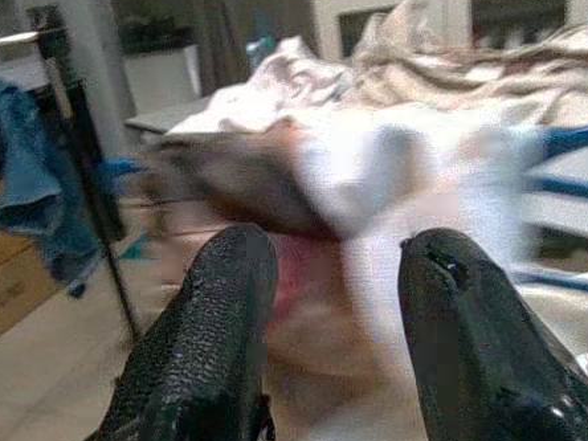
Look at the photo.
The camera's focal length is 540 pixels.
Can you tell how far pixel column 554, row 342 is from the camera? No need to be exact. Roughly 68 mm
depth of pixel column 348, row 109
No need to be exact. Roughly 792 mm
What's the camera-distance offset of pixel column 299, row 102 beyond pixel column 498, row 323? No need to be exact. Roughly 750 mm
